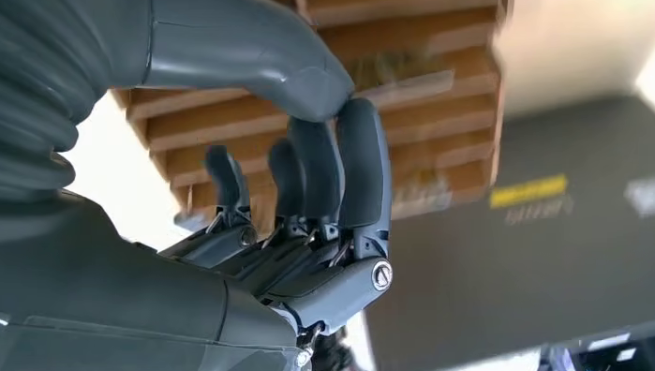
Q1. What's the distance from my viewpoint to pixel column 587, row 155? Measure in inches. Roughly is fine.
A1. Approximately 15 inches.

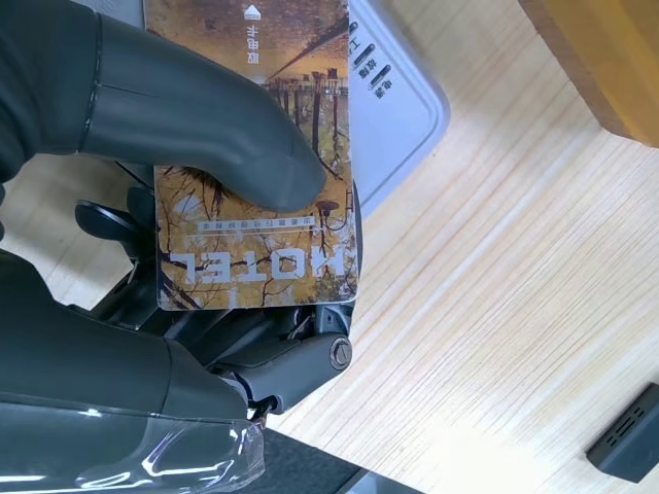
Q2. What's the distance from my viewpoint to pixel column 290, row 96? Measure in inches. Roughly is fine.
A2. Approximately 5 inches.

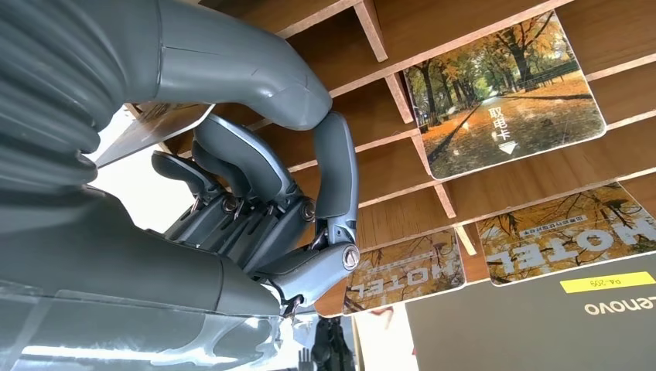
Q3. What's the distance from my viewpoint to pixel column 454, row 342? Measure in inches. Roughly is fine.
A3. Approximately 11 inches.

